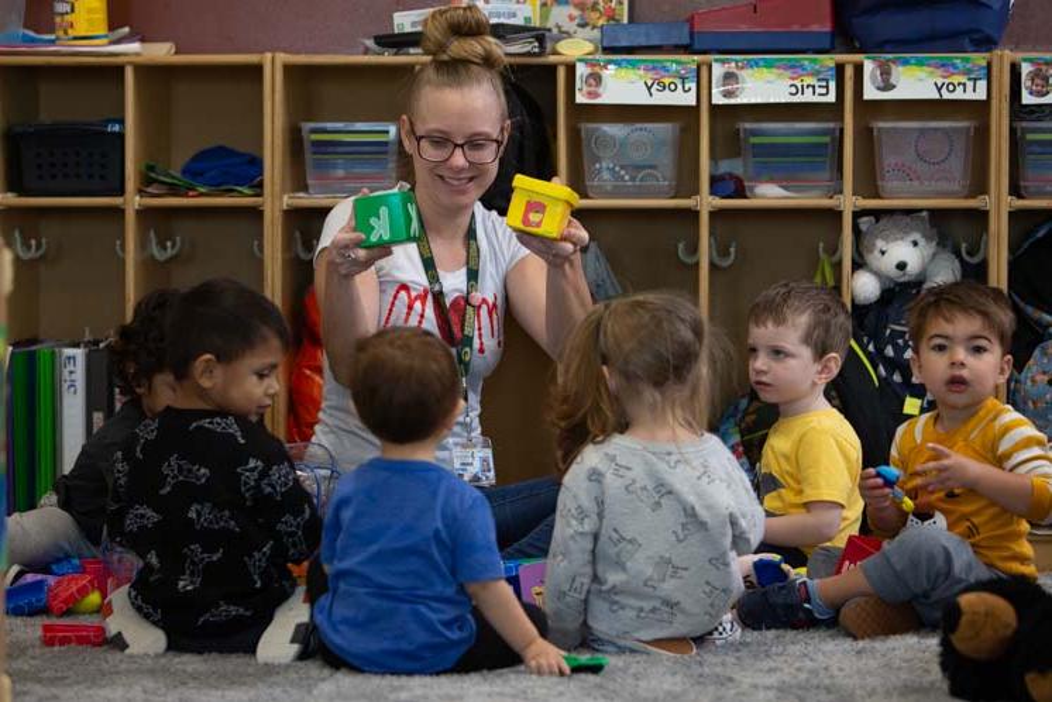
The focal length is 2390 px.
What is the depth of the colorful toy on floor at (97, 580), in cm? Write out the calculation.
Opposite edges: (80, 560), (108, 594)
Actual span ≈ 8.8 cm
Span in pixels = √((108 − 80)² + (594 − 560)²) = 44 px
Depth = focal length × actual span ÷ span in pixels = 2390 × 8.8 ÷ 44 = 478.0 cm
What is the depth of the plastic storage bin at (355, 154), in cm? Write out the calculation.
Opposite edges: (303, 158), (398, 158)
Actual span ≈ 26.0 cm
Span in pixels = 398 − 303 = 95 px
Depth = focal length × actual span ÷ span in pixels = 2390 × 26.0 ÷ 95 = 654.1 cm
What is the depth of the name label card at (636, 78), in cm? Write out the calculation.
Opposite edges: (574, 79), (697, 82)
Actual span ≈ 33.0 cm
Span in pixels = √((697 − 574)² + (82 − 79)²) = 123 px
Depth = focal length × actual span ÷ span in pixels = 2390 × 33.0 ÷ 123 = 641.2 cm
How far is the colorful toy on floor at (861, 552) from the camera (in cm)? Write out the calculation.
Opposite edges: (835, 571), (883, 541)
Actual span ≈ 9.9 cm
Span in pixels = √((883 − 835)² + (571 − 541)²) = 57 px
Depth = focal length × actual span ÷ span in pixels = 2390 × 9.9 ÷ 57 = 415.1 cm
